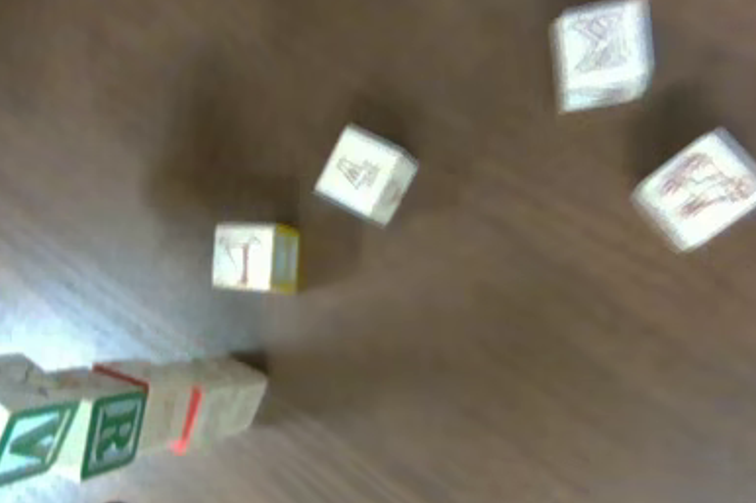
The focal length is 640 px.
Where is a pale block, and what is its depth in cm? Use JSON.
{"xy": [711, 186], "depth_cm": 22.8}
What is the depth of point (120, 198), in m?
0.357
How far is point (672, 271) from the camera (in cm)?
25.9
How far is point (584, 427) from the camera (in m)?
0.271
